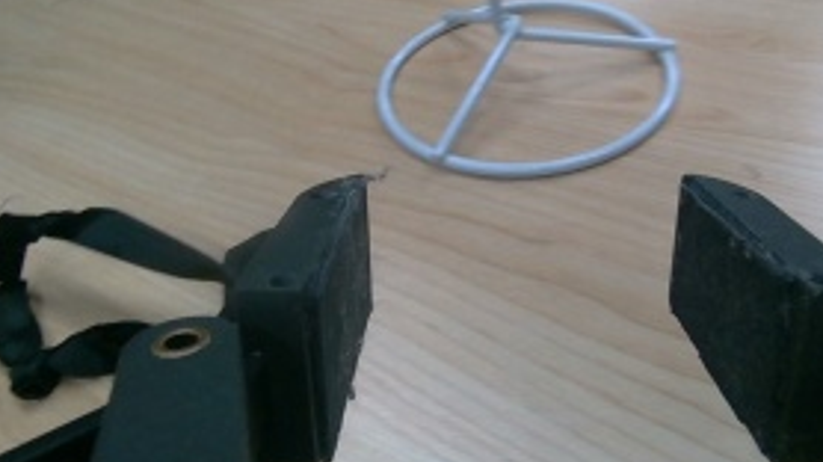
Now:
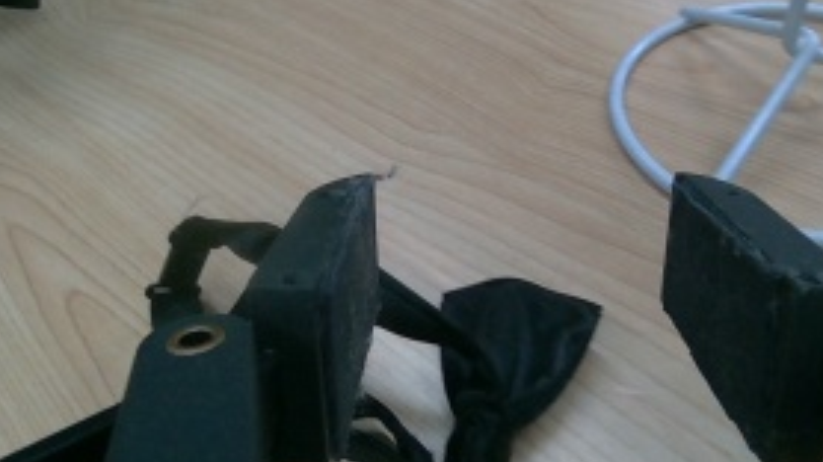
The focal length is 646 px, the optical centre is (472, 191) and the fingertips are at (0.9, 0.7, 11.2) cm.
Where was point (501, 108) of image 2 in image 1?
[292, 110]
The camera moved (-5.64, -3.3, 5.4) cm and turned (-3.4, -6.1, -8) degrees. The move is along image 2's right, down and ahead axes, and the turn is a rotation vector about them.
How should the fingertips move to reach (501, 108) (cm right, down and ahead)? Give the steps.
Match in image 1: (292, 110)
Lens distortion: small
Without the rotation = (292, 110) rotated by (3.4, 6.1, 8) degrees = (378, 54)
Disparity in x = 378 − 501 = -123 px
Pixels from centre = 378 − 472 = -94 px
Depth = (focal length × move right − pixels from centre × move ahead) / disparity = (646 × (-5.64) − (-94) × 5.4) / (-123) = (-3643.44 − (-507.6)) / (-123) = -3135.84 / (-123) = 25.5 cm
Right of the camera = (x − centre x) × depth / focal length = (501 − 472) × 25.5 / 646 = 1.1 cm
Down from the camera = (y − centre y) × depth / focal length = (108 − 191) × 25.5 / 646 = -3.3 cm
From the fingertips = (right, down, depth) − fingertips = (1.1, -3.3, 25.5) − (0.9, 0.7, 11.2) = (0.2, -4.0, 14.3) cm
Would closing now pinch that exact spot? no
